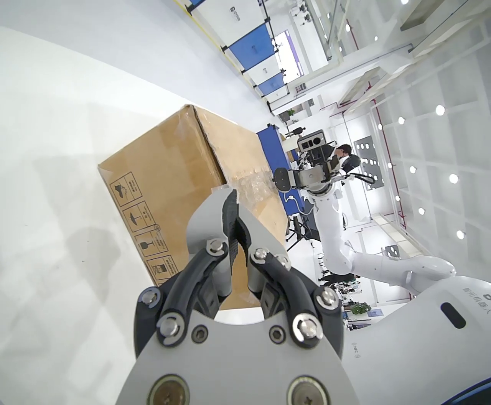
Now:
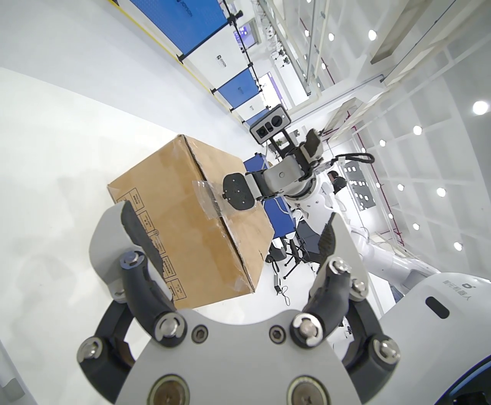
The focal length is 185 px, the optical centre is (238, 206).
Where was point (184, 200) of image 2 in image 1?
[192, 193]
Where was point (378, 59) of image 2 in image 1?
[409, 26]
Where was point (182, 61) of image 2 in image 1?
[191, 12]
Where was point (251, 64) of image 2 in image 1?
[268, 19]
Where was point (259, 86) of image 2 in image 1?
[275, 46]
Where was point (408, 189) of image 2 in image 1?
[420, 172]
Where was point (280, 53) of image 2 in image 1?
[302, 8]
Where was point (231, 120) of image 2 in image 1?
[242, 83]
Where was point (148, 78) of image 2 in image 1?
[151, 30]
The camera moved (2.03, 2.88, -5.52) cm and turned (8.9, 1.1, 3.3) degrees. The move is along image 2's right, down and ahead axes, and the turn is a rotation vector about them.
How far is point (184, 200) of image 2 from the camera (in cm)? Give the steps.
In image 1: (192, 193)
Lens distortion: small
Without the rotation = (192, 193) rotated by (-8.9, -1.1, -3.3) degrees = (188, 225)
Shift in y = 225 − 200 = 25 px
Pixels from centre = 225 − 206 = 19 px
Depth = (focal length × move down − pixels from centre × move ahead) / shift = (185 × 2.88 − 19 × (-5.52)) / 25 = (532.8 − (-104.88)) / 25 = 637.68 / 25 = 25.5 cm
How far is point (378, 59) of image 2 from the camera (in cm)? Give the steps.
In image 1: (409, 26)
Lens distortion: too large to triangulate
Depth ≈ 400.3 cm
